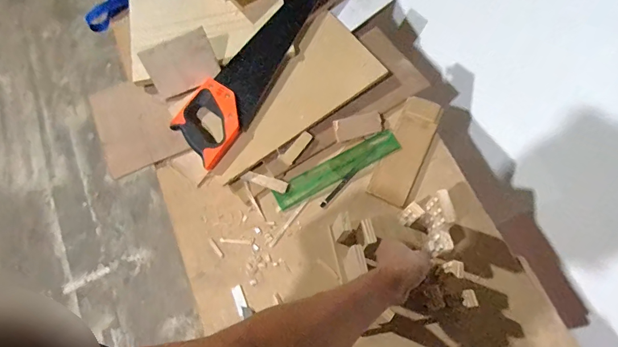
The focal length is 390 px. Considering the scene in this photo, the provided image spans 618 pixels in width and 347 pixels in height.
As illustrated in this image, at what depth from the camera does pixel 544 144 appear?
0.946 metres

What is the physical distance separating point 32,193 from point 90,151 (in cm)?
26.8

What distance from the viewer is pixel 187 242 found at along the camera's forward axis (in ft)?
2.244

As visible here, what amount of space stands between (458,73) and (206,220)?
2.542 feet

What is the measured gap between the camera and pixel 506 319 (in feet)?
2.088

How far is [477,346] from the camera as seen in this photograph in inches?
24.37

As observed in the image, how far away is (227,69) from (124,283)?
3.392 ft

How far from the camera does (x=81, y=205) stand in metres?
1.447

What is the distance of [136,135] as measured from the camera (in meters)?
0.736

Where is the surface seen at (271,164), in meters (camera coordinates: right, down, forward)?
(-0.071, -0.017, 0.703)

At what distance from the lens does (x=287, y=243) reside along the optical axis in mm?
675

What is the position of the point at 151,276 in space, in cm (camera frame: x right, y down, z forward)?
(-58.4, 37.8, 138.8)

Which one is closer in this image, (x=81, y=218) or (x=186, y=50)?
(x=186, y=50)

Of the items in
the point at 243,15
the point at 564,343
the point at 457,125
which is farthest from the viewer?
the point at 457,125

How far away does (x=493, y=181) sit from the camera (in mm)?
1031

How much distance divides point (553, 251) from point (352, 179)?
1.930ft

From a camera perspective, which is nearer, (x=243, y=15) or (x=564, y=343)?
(x=564, y=343)

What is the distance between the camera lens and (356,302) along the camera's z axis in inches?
16.79

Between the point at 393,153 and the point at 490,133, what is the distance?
0.464 m

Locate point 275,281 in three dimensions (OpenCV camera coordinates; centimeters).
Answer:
(-5.9, 18.4, 65.3)

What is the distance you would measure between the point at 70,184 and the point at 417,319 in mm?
1440

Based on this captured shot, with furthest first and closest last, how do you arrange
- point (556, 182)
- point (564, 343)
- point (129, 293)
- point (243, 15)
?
point (129, 293) > point (556, 182) > point (243, 15) > point (564, 343)

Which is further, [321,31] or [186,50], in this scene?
[321,31]
